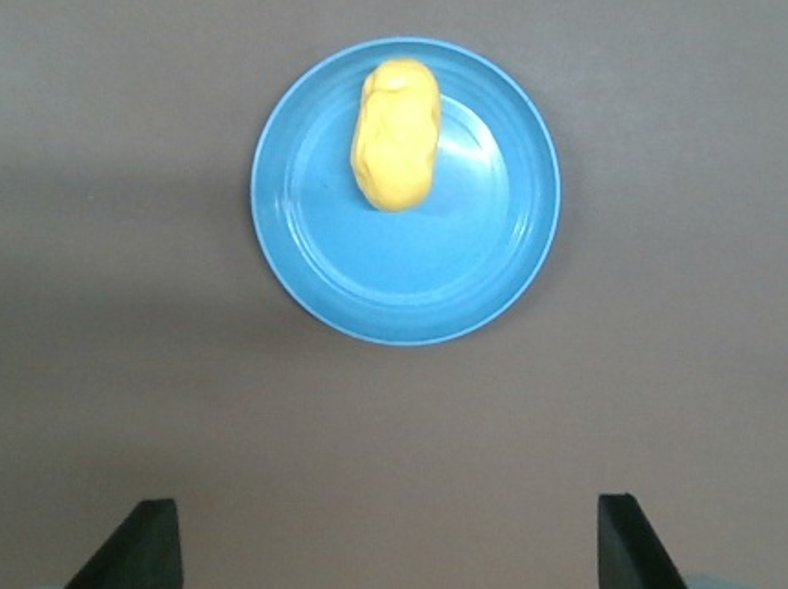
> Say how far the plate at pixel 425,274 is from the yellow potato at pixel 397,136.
around 106 millimetres
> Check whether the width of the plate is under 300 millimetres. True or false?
true
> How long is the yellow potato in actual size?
around 90 millimetres
